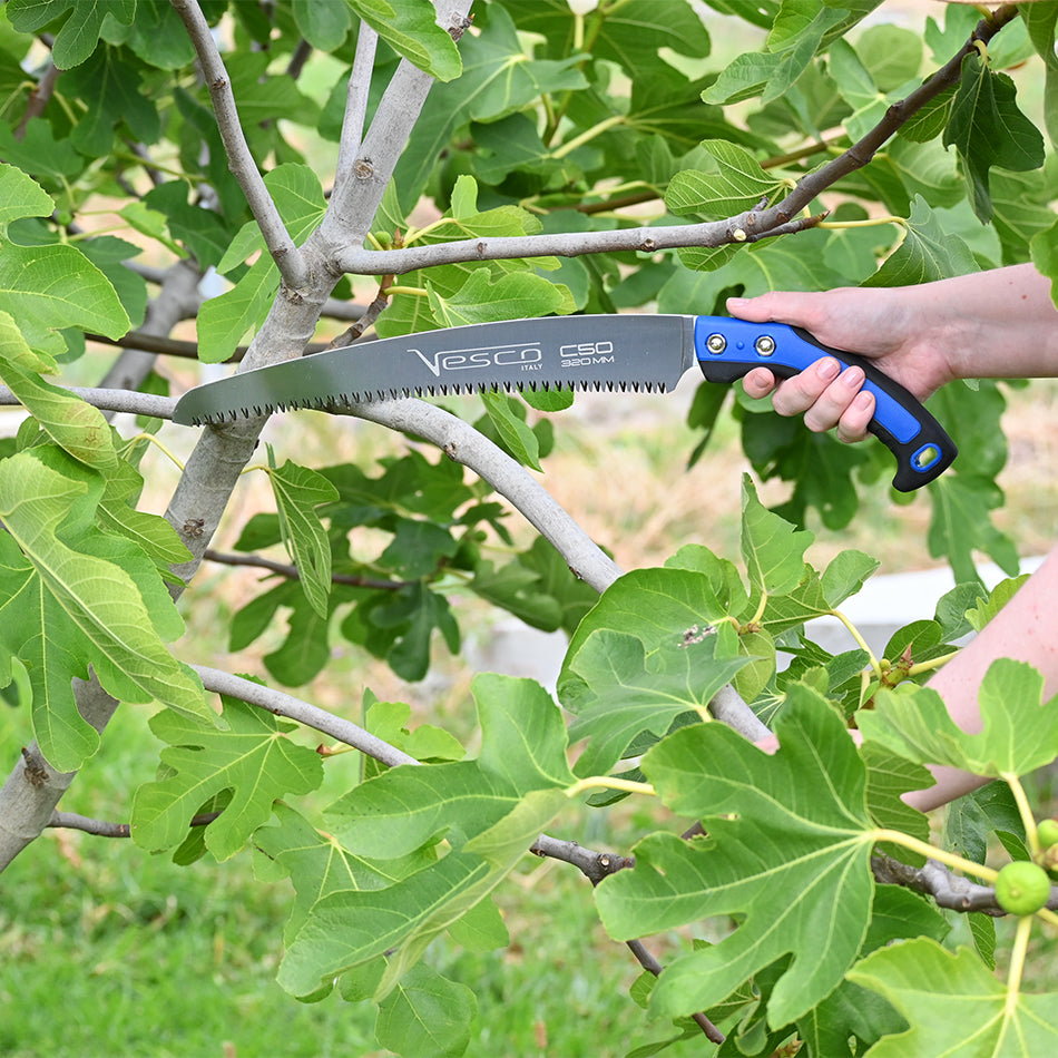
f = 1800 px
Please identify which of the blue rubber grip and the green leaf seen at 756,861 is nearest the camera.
the green leaf
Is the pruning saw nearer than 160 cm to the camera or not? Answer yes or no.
yes
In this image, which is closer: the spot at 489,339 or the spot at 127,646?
the spot at 127,646
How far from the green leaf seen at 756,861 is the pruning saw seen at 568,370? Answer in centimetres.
38.1 cm
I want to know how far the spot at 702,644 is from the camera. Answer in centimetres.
100.7 cm
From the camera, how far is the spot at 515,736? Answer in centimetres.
93.2 cm
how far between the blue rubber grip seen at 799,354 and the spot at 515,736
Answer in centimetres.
36.9 cm
